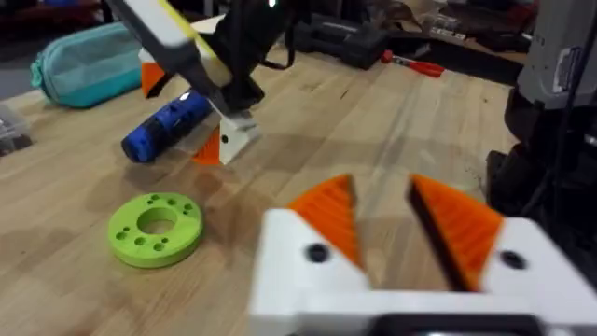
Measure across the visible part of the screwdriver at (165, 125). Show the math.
Actual size ≈ 4.8 cm
Opposite edges: (155, 112), (177, 140)
Size in pixels = √((177 - 155)² + (140 - 112)²) = 36 px
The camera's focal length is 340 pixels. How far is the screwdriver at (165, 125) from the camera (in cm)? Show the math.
Depth = focal length · actual size / size in pixels = 340 · 4.8 / 36 = 45.3 cm
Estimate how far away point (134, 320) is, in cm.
28.2
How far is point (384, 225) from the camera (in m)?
0.41
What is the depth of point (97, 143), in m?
0.47
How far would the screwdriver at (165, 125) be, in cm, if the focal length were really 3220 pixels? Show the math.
Depth = focal length · actual size / size in pixels = 3220 · 4.8 / 36 = 429.3 cm
